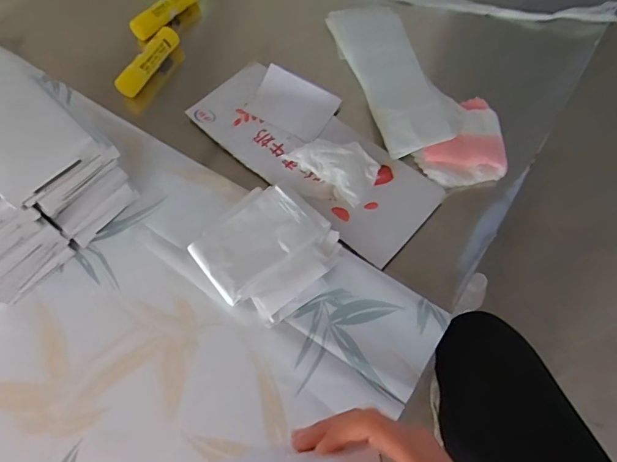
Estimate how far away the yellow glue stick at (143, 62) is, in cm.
60.6
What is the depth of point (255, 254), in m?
0.471
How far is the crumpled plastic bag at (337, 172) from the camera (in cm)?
52.4
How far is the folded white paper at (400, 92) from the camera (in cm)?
59.3
